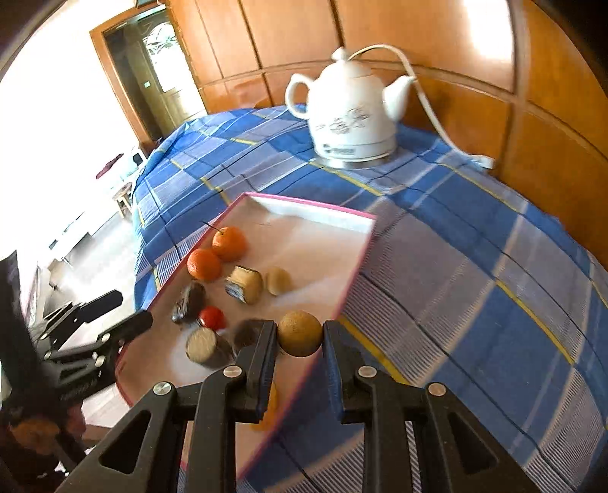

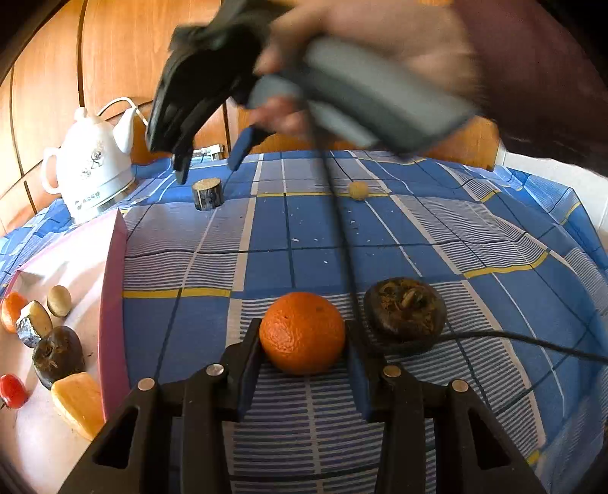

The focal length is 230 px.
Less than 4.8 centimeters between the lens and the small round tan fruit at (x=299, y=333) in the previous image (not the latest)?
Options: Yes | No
No

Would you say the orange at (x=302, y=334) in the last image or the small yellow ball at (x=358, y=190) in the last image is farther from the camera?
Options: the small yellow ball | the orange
the small yellow ball

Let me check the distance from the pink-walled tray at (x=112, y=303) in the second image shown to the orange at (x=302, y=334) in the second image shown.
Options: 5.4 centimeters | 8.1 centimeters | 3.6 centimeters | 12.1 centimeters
12.1 centimeters

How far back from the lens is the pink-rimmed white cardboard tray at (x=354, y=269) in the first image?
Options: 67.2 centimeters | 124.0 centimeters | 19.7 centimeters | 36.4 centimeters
19.7 centimeters

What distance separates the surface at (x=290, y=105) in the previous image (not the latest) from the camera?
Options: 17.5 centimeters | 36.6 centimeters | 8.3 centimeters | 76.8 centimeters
36.6 centimeters

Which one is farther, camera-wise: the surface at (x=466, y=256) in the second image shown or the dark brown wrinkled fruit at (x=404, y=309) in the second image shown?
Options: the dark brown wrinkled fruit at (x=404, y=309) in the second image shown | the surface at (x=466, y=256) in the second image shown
the surface at (x=466, y=256) in the second image shown

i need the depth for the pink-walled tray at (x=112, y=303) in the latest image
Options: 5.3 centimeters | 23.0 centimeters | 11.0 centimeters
11.0 centimeters

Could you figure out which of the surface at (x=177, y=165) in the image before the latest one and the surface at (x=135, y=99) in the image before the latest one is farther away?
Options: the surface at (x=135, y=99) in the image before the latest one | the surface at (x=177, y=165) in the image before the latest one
the surface at (x=135, y=99) in the image before the latest one

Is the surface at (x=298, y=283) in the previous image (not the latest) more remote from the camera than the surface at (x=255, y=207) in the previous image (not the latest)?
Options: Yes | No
No

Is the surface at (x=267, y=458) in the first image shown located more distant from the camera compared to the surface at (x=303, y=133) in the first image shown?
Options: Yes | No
No

